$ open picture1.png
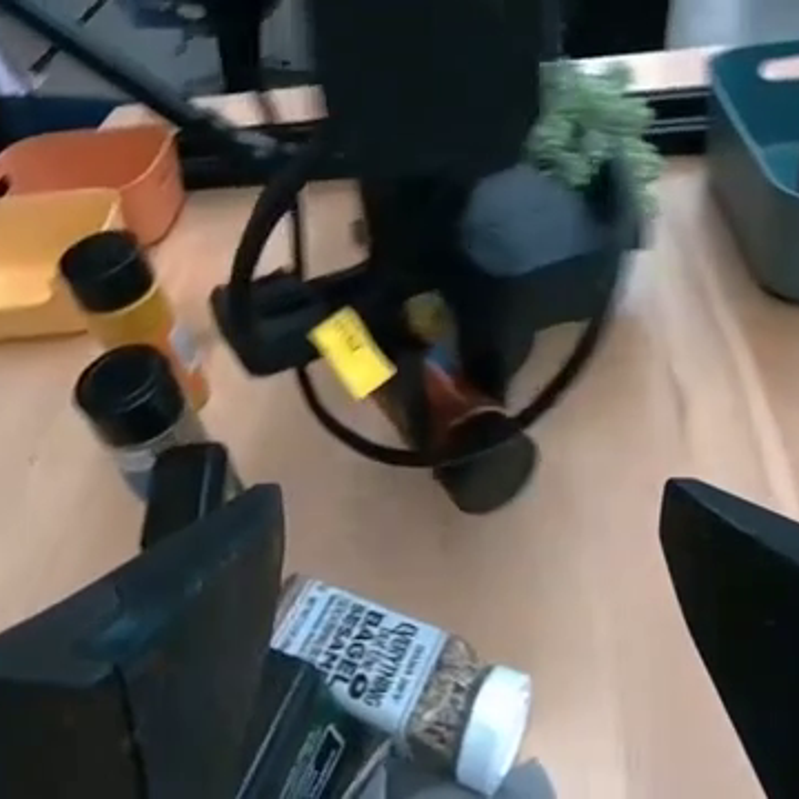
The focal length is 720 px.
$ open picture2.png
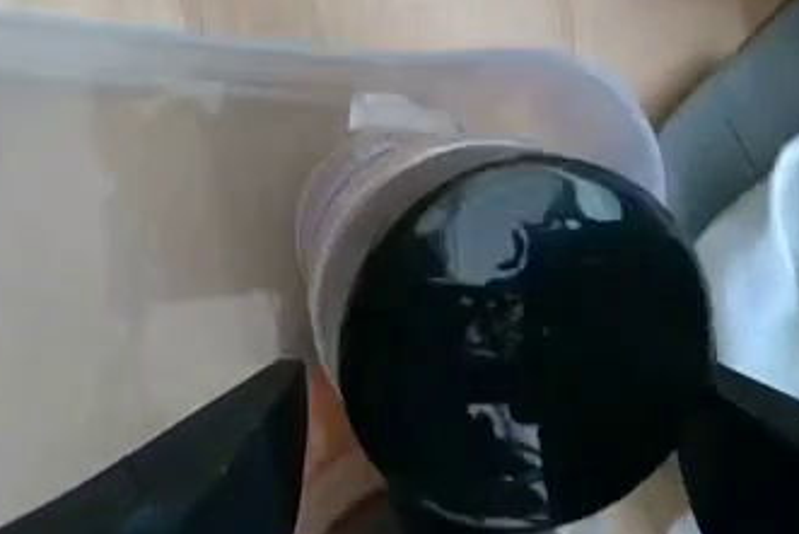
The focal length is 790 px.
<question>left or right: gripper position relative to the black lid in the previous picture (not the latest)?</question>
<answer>right</answer>
